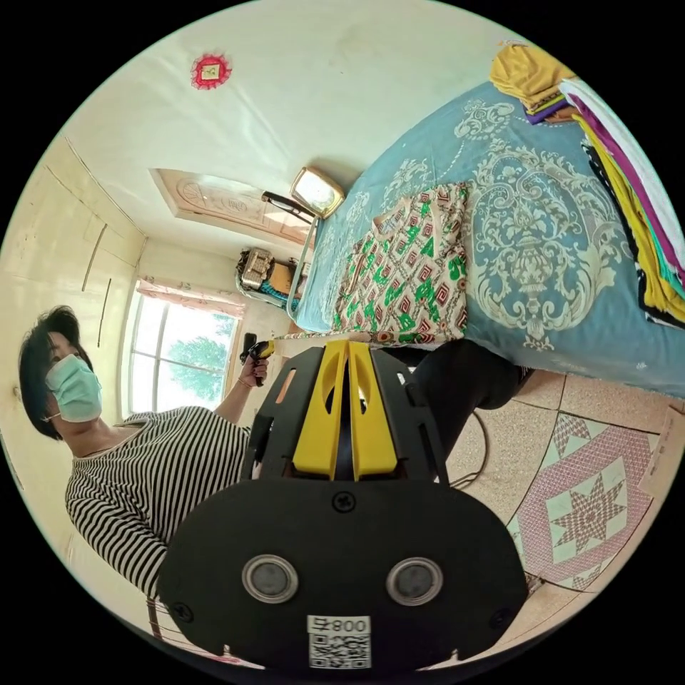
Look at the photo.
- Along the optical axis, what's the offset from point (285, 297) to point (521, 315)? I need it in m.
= -3.03
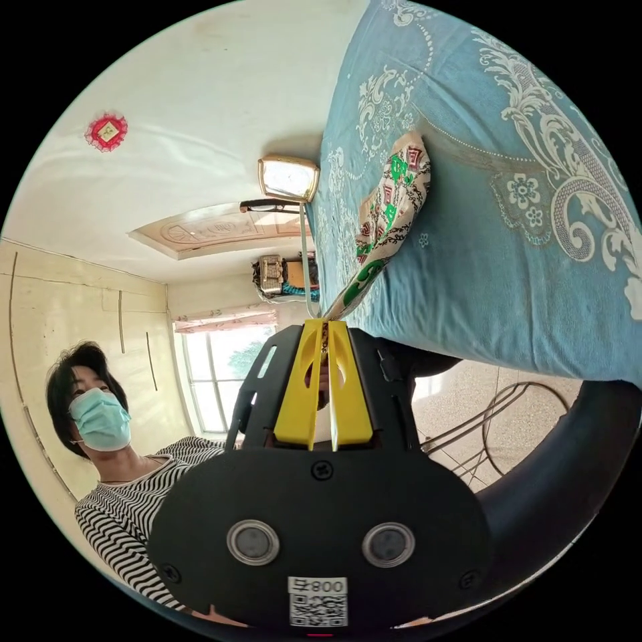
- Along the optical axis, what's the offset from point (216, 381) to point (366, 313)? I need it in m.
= -3.50
